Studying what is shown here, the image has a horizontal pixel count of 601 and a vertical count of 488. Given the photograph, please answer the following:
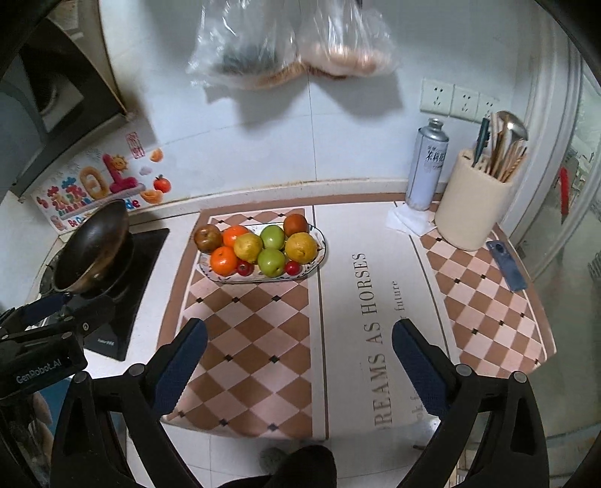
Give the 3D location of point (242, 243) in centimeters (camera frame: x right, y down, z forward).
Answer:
(-10.7, -2.1, 43.6)

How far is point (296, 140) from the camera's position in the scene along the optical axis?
503mm

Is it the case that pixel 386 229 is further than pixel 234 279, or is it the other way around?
pixel 386 229

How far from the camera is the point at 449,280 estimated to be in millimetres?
413

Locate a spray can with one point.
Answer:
[428,169]

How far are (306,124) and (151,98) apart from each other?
38.6 cm

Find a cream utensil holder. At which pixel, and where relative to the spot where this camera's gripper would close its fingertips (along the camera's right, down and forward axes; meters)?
[473,210], offset (0.367, -0.129, 0.251)

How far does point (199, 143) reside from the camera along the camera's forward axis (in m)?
0.488

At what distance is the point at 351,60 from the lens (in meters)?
0.272

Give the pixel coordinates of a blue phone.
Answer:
(507, 267)

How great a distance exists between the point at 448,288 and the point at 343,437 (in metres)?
0.345

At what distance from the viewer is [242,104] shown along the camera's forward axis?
42.2cm

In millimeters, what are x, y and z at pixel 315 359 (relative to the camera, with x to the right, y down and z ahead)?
(28, 172, 355)

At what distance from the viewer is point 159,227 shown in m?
0.624

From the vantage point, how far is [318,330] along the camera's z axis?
15.27 inches

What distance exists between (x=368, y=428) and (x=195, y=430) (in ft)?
0.923

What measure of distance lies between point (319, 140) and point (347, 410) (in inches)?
21.75

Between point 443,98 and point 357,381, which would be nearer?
point 357,381

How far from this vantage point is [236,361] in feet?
1.187
